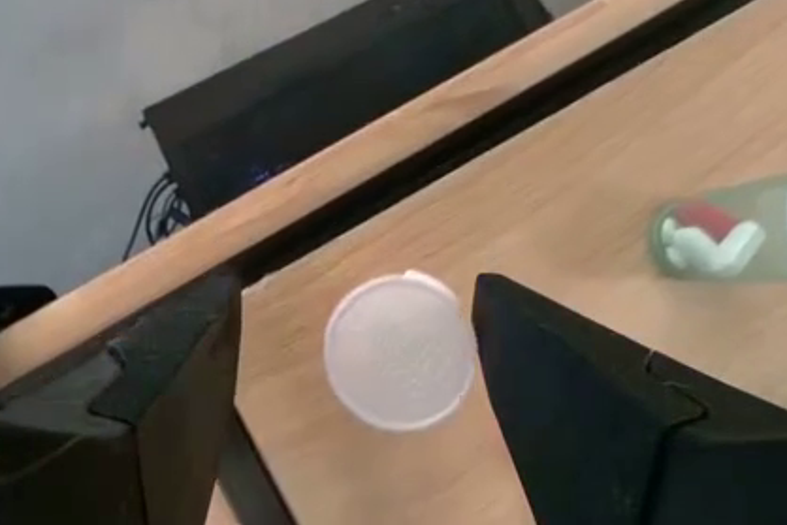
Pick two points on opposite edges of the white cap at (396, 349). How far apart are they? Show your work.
Physical size ≈ 4.0 cm
Edges: (366, 282), (430, 424)
Size in the image = √((430 - 366)² + (424 - 282)²) = 156 px
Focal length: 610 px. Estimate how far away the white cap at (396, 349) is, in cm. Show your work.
Distance from the camera = focal length × physical size / size in the image = 610 × 4.0 / 156 = 15.6 cm
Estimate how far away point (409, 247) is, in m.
0.165
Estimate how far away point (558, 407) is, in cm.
7.8
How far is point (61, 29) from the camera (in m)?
1.177
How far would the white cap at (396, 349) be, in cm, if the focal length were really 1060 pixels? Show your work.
Distance from the camera = focal length × physical size / size in the image = 1060 × 4.0 / 156 = 27.2 cm
